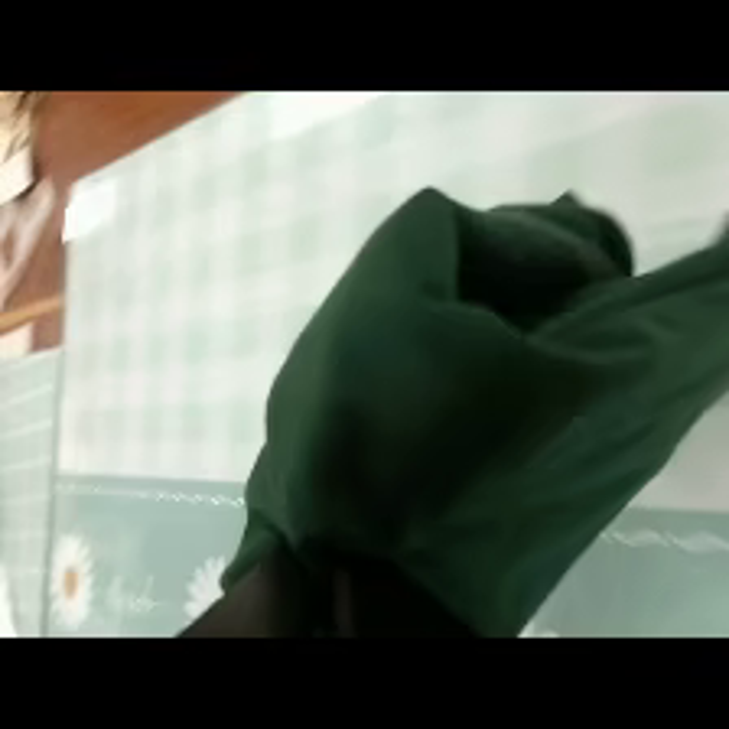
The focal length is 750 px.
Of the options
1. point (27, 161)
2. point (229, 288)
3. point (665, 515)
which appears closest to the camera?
point (665, 515)

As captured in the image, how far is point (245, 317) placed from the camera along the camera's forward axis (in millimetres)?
699

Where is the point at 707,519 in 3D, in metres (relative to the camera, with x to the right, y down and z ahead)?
(0.217, 0.063, 0.415)

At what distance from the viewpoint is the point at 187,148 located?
2.536 ft

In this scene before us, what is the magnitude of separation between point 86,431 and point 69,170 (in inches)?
13.34

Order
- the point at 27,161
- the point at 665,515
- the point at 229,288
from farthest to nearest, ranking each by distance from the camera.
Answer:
the point at 27,161 → the point at 229,288 → the point at 665,515

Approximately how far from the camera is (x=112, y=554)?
869 mm

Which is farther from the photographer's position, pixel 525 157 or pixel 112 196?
pixel 112 196

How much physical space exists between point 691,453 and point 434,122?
0.29 metres

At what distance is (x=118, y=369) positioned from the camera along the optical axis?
86.7 centimetres

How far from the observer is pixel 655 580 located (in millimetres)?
436

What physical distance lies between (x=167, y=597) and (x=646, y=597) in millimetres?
501

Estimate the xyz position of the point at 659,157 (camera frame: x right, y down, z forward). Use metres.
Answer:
(0.193, -0.140, 0.423)

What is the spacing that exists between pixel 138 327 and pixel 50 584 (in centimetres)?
38.3

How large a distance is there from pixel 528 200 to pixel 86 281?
0.61 metres

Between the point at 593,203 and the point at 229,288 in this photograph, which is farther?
the point at 229,288

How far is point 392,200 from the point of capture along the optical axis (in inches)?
22.45

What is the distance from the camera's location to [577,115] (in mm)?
457

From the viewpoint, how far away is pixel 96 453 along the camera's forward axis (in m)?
0.90

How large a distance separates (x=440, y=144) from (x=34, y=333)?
2.293 feet

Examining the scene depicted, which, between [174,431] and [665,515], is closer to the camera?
[665,515]

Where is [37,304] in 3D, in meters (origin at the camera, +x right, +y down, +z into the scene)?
(-0.383, -0.138, 1.025)

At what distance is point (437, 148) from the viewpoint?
0.54 meters
